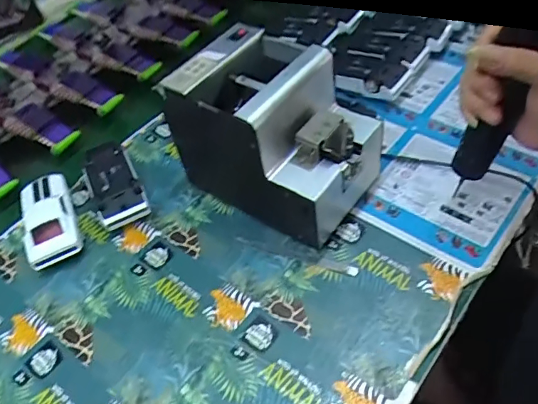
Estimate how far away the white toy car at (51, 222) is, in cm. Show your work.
Edge pixels: (36, 178), (59, 261)
Actual size ≈ 9.7 cm
Apparent size = √((59 − 36)² + (261 − 178)²) = 86 px
Focal length ≈ 470 px
Distance from the camera = focal length × actual size / apparent size = 470 × 9.7 / 86 = 53.0 cm
